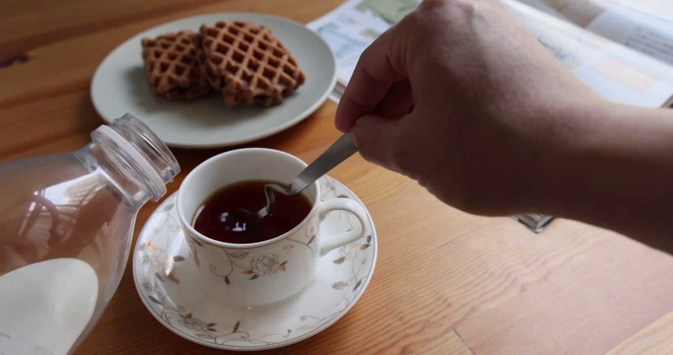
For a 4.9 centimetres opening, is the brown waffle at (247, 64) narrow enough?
no
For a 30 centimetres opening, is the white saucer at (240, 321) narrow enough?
yes
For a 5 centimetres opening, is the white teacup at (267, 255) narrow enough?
no
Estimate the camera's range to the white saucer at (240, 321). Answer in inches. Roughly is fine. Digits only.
13
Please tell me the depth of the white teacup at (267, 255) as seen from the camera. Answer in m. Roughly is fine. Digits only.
0.31
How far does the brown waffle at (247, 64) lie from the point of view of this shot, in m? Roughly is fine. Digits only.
0.50
